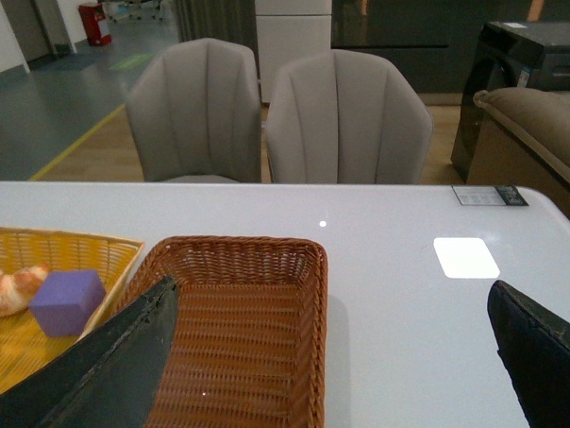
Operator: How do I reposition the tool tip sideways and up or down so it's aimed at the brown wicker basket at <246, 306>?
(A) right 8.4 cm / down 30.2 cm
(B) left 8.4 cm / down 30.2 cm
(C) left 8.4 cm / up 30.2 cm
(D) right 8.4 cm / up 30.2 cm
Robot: B
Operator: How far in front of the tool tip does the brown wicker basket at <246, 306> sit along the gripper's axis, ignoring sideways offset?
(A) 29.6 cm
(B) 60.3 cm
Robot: A
